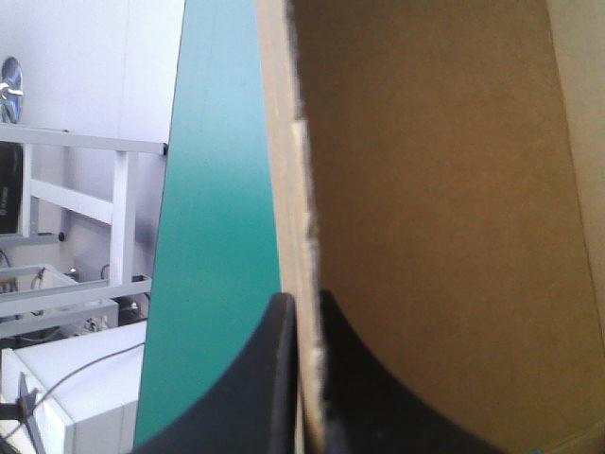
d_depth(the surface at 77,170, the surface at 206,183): 210 centimetres.
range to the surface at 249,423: 6 centimetres.
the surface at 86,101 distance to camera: 252 centimetres.
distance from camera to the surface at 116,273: 194 centimetres.
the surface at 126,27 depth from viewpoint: 223 centimetres.
